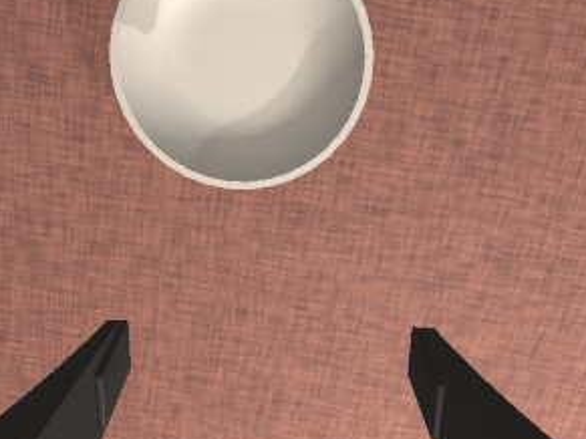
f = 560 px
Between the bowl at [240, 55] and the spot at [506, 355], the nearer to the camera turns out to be the bowl at [240, 55].
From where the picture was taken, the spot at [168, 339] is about 265 millimeters away.
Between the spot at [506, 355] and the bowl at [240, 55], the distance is 182 millimeters.
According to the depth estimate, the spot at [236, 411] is 279 millimeters from the camera.
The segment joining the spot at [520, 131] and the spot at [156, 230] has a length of 160 millimeters.
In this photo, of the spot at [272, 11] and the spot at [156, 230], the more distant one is the spot at [156, 230].
